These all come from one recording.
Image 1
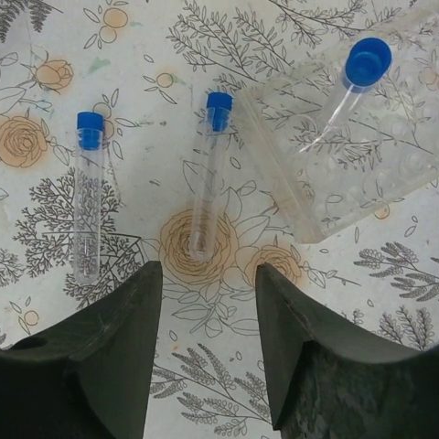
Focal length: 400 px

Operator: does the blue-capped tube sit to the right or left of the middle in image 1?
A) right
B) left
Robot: B)
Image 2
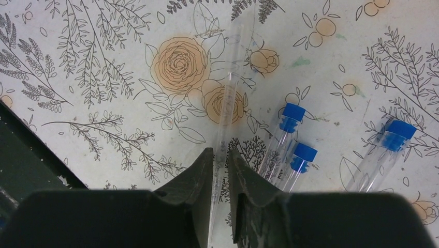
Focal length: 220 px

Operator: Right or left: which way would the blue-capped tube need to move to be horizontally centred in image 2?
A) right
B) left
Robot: B)
